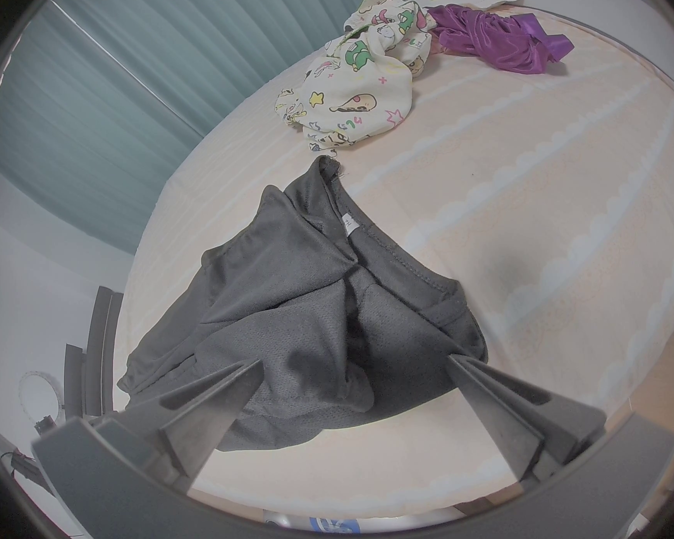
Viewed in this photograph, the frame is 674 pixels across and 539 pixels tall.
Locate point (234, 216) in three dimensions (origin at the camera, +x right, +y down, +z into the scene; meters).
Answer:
(-0.153, -0.077, 0.275)

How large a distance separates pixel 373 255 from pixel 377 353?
6.8 cm

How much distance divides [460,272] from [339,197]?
0.403 ft

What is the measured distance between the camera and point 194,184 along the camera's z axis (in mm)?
500

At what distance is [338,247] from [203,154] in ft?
2.896

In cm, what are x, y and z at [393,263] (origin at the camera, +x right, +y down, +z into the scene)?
(3.9, -0.4, 13.5)

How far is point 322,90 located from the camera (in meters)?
0.191

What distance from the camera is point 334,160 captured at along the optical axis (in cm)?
18.9

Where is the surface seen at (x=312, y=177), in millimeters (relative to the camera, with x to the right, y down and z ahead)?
(-24, -87, 180)

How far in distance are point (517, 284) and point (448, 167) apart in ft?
0.352

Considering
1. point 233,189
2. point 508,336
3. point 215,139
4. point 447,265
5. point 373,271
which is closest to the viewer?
point 508,336

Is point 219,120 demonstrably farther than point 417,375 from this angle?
Yes

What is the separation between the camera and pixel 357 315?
0.401 feet

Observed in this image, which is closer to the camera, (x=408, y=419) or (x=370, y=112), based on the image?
(x=408, y=419)

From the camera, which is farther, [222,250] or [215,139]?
[215,139]

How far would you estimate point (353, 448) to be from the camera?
10.2cm

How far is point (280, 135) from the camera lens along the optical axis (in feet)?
1.035

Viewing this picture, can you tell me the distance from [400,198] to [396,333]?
106 mm

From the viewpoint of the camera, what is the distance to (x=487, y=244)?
108mm

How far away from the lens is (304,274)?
14.3 centimetres

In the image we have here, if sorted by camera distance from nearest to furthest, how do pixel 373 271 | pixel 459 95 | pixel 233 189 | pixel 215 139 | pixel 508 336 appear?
pixel 508 336 → pixel 373 271 → pixel 459 95 → pixel 233 189 → pixel 215 139

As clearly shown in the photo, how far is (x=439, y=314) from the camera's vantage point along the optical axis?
98 mm

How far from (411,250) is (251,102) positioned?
0.988 meters
